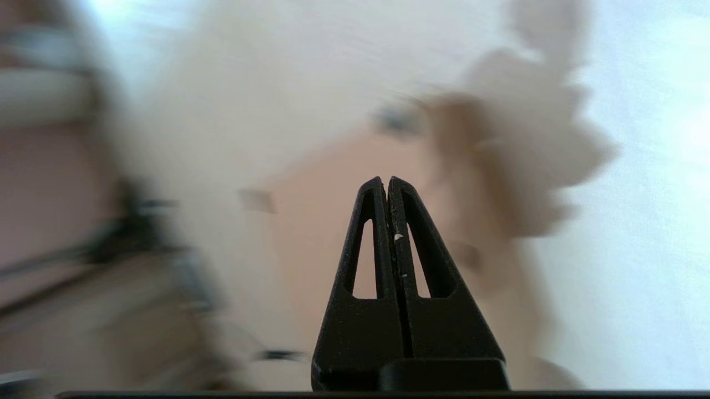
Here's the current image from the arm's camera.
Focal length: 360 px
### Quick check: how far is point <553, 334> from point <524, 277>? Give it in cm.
8 centimetres

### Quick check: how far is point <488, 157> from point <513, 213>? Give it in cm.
7 centimetres

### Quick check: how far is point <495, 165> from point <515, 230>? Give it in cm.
8 centimetres

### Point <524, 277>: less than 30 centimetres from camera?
No

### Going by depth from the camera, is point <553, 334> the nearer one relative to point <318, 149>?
Yes

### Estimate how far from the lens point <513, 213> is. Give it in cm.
43 centimetres

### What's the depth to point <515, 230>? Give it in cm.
43 centimetres

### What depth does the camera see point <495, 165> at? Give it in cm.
42 centimetres

